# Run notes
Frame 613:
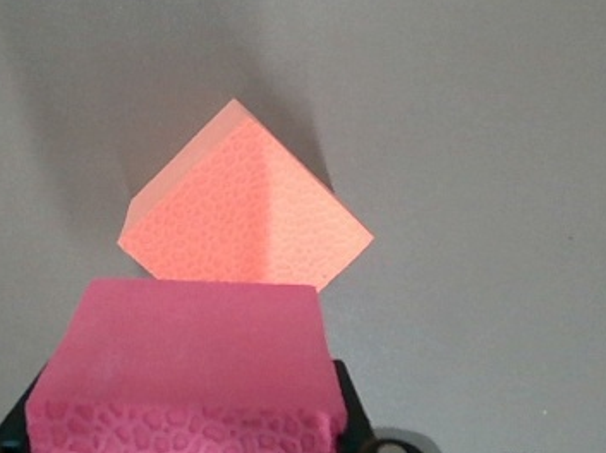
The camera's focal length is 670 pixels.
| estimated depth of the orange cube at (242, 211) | 214mm. |
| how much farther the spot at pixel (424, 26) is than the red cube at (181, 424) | 151mm. |
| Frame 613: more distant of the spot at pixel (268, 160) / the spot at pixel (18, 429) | The spot at pixel (268, 160). |
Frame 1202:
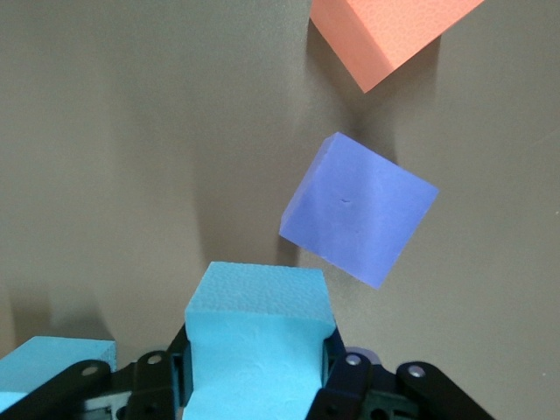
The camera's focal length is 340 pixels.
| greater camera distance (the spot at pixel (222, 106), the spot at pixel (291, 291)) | The spot at pixel (222, 106). |
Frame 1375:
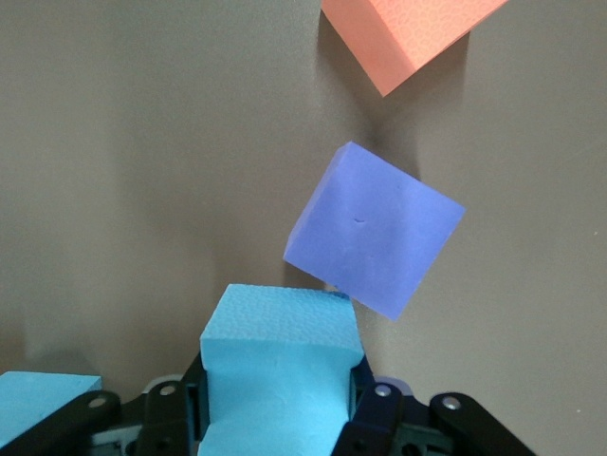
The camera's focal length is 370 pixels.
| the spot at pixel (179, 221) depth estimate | 221mm. |
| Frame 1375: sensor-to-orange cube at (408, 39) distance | 147mm. |
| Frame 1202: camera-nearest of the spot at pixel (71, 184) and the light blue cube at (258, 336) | The light blue cube at (258, 336). |
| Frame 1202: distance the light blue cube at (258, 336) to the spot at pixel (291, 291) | 26mm. |
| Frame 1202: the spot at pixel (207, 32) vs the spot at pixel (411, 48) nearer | The spot at pixel (411, 48). |
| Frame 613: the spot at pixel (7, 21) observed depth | 242mm. |
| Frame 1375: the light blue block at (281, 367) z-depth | 132mm. |
